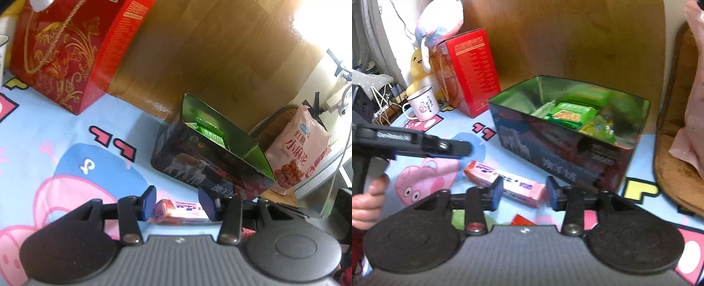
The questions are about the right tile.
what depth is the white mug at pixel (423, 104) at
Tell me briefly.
41.0 cm from the camera.

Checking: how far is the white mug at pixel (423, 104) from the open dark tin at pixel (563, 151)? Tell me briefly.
approx 43.1 cm

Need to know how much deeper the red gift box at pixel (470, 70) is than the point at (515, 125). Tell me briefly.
11.5 cm more distance.

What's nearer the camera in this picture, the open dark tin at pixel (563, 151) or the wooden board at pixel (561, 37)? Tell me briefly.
Should be the open dark tin.

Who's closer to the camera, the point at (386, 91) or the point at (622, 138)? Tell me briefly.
Looks like the point at (622, 138).

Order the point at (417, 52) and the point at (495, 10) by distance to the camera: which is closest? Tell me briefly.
Should be the point at (495, 10).

